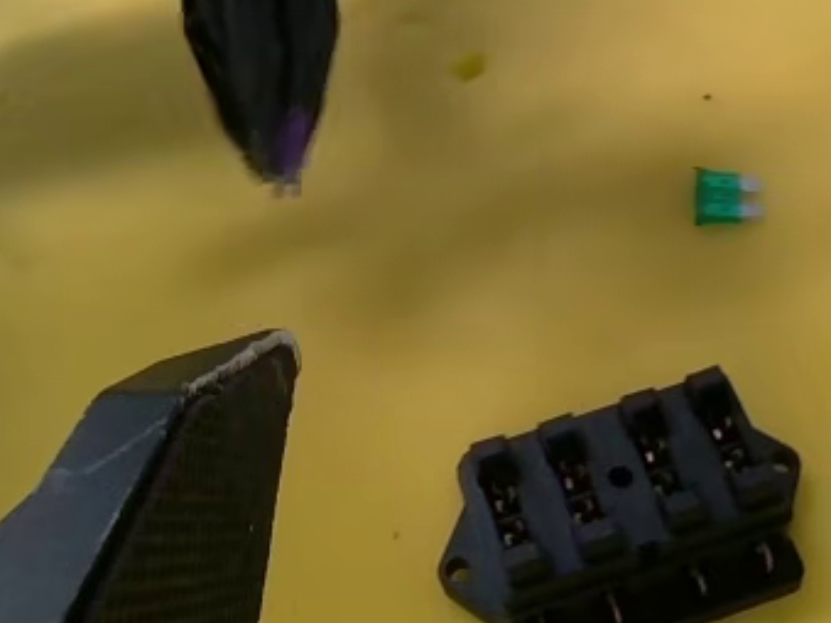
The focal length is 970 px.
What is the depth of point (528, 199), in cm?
27.4
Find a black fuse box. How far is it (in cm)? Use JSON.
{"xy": [621, 526], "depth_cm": 18.8}
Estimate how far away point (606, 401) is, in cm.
23.2
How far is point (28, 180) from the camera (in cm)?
30.1
